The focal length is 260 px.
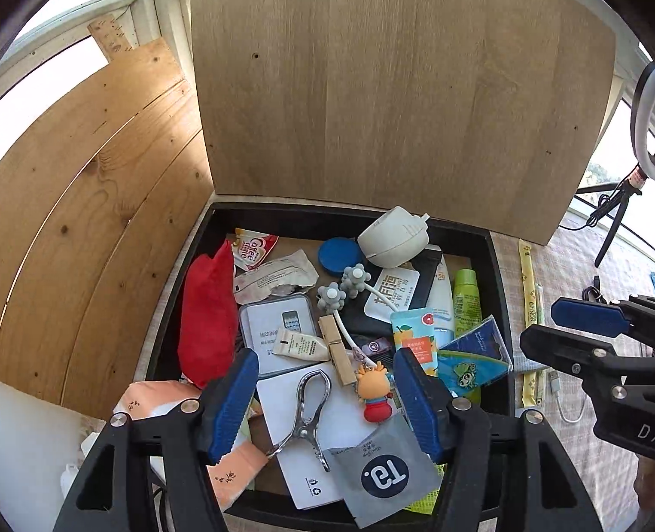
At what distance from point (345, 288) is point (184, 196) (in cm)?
26.6

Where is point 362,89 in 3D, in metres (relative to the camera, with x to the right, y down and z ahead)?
(0.039, -0.199, 0.248)

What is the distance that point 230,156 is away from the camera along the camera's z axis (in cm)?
33.1

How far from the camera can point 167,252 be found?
30.2 centimetres

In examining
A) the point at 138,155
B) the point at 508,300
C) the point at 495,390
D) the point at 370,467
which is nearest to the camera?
the point at 370,467

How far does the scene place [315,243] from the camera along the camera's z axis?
0.325 meters

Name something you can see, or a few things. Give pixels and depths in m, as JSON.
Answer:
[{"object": "grey sachet", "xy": [385, 472], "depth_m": 0.156}, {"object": "wooden clothespin", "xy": [336, 350], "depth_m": 0.206}, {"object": "black tray", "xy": [499, 292], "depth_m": 0.239}, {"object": "small cartoon figure keychain", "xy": [375, 392], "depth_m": 0.185}]

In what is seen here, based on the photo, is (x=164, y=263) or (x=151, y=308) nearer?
(x=151, y=308)

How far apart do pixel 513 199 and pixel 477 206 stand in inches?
2.32

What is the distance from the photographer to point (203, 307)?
182 mm

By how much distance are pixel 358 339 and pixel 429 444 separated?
160 millimetres

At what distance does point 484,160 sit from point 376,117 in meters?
0.146

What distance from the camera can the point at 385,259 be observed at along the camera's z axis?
0.247 metres

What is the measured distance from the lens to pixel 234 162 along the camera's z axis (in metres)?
0.337

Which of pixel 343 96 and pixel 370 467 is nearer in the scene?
pixel 370 467

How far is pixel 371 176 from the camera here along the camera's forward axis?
1.071 feet

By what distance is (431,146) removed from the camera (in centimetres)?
28.0

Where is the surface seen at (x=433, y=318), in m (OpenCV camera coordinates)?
(0.097, 0.047, 0.225)
